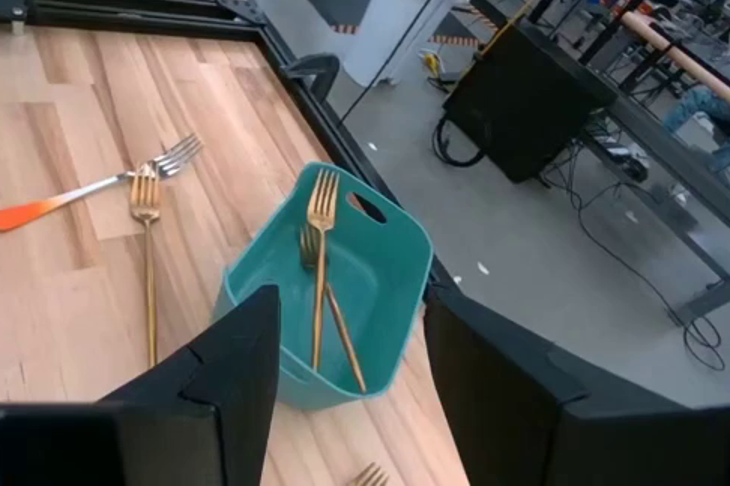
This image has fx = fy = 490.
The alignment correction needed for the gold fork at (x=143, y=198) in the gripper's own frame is 168 mm left and 86 mm down.
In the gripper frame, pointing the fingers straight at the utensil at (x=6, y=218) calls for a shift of 255 mm left and 79 mm down.
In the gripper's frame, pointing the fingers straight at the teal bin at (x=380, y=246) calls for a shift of 58 mm right and 142 mm down.
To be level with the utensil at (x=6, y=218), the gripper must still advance 266 mm.
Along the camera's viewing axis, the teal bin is 491 mm out.
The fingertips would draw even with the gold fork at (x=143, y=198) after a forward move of 336 mm.
